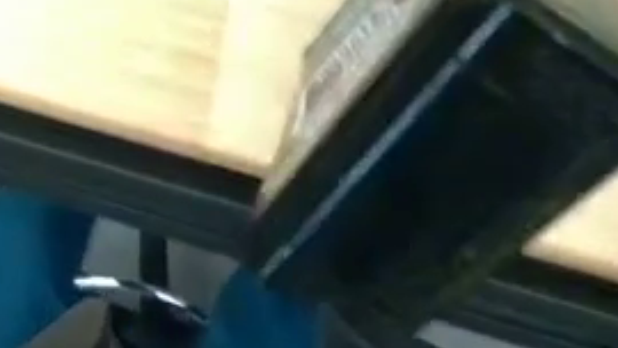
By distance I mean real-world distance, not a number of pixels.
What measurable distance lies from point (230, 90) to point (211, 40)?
1.5 centimetres

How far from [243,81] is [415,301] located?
96 millimetres

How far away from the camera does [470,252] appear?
0.11 metres

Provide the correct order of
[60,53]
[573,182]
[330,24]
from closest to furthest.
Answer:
[573,182]
[330,24]
[60,53]

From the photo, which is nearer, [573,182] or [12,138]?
[573,182]

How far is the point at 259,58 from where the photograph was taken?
19.3cm

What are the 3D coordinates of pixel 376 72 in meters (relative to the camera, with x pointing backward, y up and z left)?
(-0.104, 0.014, -0.008)

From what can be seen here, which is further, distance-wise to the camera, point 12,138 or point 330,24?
point 12,138

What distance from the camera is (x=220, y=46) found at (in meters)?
0.19

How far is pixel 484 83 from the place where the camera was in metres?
0.10

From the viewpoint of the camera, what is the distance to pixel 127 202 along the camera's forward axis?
8.46 inches

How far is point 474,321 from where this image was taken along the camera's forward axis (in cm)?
22.2

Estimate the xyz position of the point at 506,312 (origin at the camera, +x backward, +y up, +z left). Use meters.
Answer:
(-0.220, -0.039, -0.053)

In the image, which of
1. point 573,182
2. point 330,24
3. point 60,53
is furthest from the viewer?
point 60,53

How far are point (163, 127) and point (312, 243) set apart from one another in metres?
0.10

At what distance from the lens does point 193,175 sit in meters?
0.21

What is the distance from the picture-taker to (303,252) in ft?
0.38

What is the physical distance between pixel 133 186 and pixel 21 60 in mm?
48

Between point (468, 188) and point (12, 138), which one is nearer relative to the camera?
point (468, 188)

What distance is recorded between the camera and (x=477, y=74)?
0.10m

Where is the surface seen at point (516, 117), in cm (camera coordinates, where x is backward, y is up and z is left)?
(-10.1, 0.7, -2.5)

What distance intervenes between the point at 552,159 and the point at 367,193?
2.4 cm

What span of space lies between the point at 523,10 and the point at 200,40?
11.2cm
